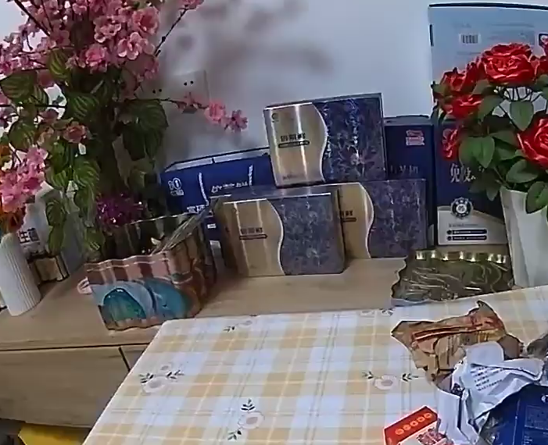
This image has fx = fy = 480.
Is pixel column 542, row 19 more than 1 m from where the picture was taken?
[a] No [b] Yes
a
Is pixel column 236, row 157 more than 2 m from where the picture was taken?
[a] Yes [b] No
b
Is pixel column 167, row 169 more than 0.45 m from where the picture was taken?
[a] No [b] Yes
b
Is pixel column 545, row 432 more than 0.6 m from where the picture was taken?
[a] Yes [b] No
b
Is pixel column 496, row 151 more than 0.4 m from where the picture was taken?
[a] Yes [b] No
a
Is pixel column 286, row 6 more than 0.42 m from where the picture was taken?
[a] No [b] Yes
b
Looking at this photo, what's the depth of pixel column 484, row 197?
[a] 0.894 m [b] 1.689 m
a
